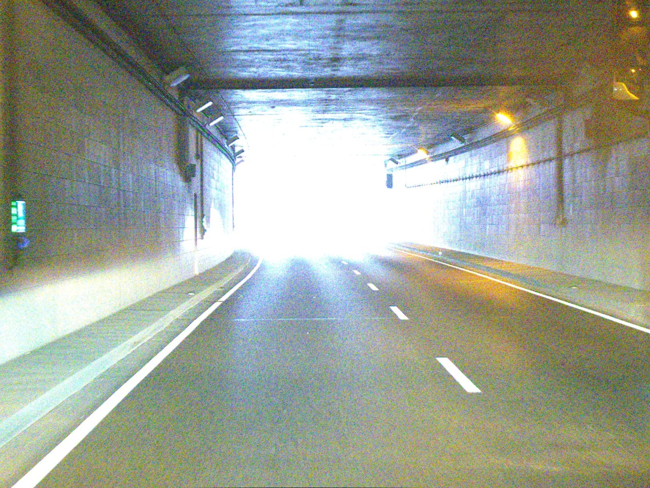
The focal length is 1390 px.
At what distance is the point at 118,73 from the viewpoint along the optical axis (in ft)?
66.3

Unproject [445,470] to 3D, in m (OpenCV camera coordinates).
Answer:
(0.74, 1.39, 8.63)

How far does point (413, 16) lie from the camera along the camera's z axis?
70.4ft

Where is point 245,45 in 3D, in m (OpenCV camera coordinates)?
(-1.41, -3.52, 24.83)

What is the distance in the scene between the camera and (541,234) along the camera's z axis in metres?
38.0

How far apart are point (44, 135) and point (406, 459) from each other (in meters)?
7.28

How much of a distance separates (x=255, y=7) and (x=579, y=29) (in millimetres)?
6003

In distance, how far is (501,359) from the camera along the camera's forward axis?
50.1 feet

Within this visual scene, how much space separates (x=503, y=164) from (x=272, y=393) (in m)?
33.7

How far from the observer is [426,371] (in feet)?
46.5

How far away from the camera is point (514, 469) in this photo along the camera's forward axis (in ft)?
28.4

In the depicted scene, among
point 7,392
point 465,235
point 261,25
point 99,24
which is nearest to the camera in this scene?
point 7,392

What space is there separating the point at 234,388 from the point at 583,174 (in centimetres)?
2036

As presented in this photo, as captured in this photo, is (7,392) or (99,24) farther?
(99,24)

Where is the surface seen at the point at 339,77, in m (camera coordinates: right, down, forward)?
(0.32, -3.64, 30.56)

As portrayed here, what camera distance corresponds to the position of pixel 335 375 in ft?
45.3

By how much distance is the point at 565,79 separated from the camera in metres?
31.7

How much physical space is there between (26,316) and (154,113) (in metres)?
11.1

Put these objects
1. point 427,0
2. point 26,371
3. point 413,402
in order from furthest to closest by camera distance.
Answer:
point 427,0 → point 26,371 → point 413,402

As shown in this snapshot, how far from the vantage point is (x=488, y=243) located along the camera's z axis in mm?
48834

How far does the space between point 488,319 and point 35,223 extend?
29.2 feet

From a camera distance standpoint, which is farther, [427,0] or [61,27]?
[427,0]

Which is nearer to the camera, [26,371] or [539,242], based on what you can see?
[26,371]
